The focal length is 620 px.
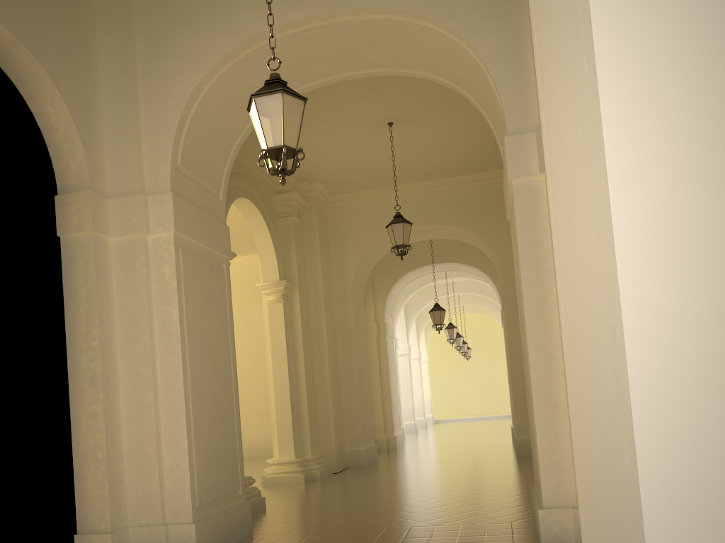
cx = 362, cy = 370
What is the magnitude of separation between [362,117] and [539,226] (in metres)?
6.22

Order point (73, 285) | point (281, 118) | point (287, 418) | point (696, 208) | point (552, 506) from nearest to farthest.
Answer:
point (696, 208) < point (281, 118) < point (552, 506) < point (73, 285) < point (287, 418)

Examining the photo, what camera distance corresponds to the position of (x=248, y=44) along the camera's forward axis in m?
6.71

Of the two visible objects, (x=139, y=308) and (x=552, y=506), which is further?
(x=139, y=308)

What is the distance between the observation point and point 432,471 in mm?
12913

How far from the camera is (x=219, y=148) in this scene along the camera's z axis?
7712 mm

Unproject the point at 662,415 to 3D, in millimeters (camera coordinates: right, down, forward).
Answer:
(712, 107, 1472)

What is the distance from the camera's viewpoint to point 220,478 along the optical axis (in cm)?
732

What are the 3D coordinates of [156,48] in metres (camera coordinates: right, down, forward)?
(-2.29, -3.57, 6.87)

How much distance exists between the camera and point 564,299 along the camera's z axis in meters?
2.63

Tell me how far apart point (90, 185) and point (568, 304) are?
225 inches

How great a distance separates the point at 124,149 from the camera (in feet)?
22.3

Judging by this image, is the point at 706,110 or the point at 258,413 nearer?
the point at 706,110

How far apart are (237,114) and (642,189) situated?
7.06 meters

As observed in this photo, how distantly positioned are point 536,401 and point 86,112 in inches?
218

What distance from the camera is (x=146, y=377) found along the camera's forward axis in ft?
21.8

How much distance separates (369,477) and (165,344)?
6.86 meters

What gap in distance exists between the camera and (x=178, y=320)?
6701 millimetres

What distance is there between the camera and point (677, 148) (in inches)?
58.4

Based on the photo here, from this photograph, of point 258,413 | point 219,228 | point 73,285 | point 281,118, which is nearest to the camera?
point 281,118

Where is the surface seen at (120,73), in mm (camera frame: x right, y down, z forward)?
(-2665, -3271, 6833)

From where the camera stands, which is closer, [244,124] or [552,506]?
[552,506]

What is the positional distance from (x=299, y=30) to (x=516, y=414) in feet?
32.0
